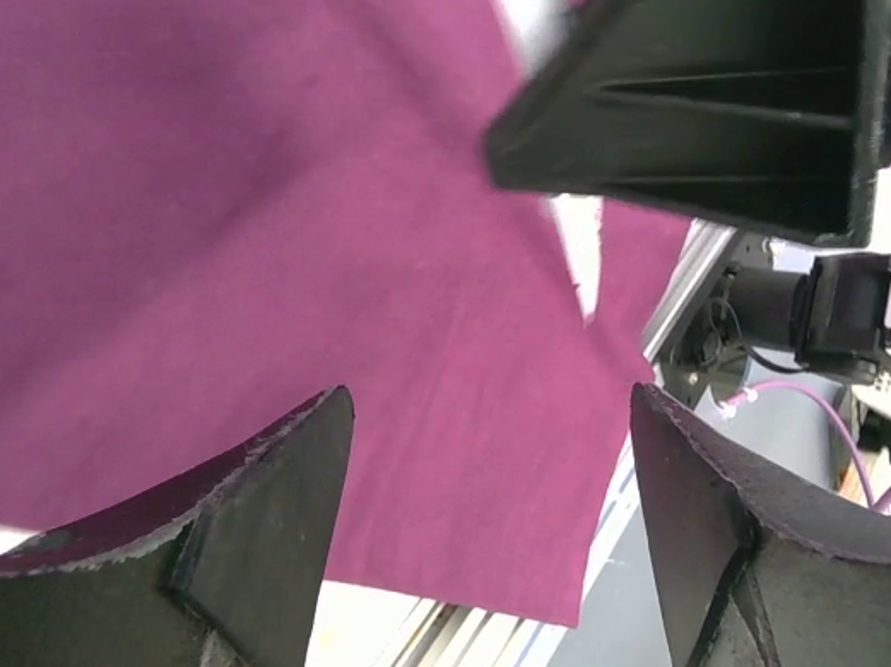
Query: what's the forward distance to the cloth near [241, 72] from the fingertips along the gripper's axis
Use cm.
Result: 11.4 centimeters.
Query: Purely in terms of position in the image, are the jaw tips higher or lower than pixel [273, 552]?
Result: Higher.
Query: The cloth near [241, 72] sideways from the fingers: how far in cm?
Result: 8.4 centimeters left.
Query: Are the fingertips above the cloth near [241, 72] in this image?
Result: No.
